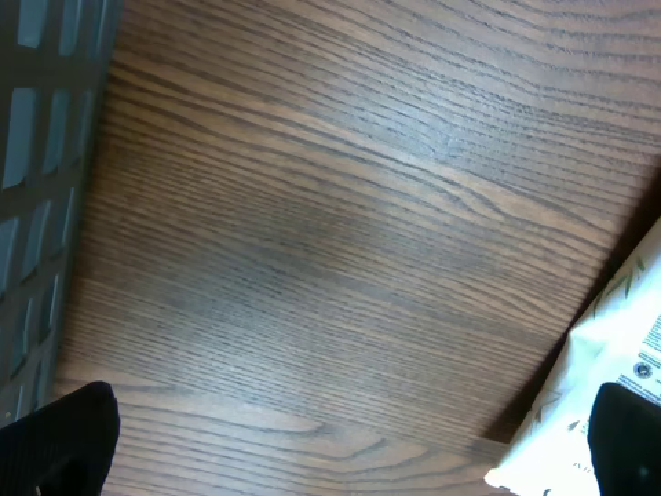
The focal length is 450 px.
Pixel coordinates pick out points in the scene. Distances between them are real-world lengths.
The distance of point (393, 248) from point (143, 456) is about nineteen centimetres.
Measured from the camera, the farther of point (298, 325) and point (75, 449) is point (298, 325).
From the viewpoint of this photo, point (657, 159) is twenty-three centimetres away.
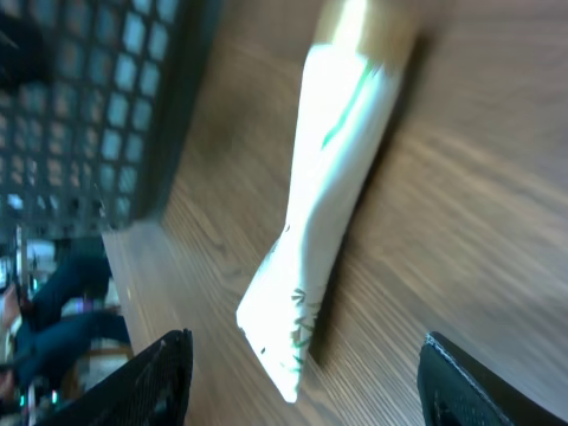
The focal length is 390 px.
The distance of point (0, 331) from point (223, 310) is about two hundred forty-five centimetres.
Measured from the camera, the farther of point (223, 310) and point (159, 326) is point (159, 326).
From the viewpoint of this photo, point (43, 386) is one hundred seventy-six centimetres away.
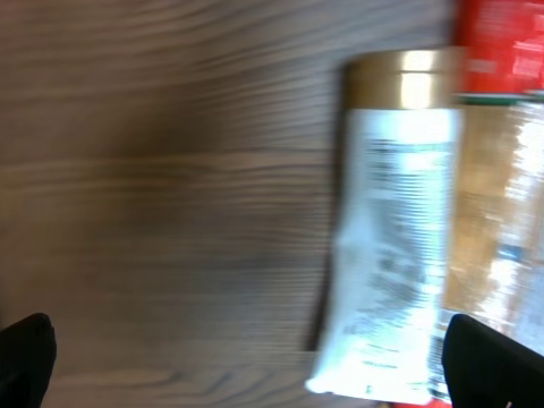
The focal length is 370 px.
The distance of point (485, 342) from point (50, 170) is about twenty-four centimetres.
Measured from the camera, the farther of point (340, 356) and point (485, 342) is point (340, 356).
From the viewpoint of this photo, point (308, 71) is twenty-one centimetres away.
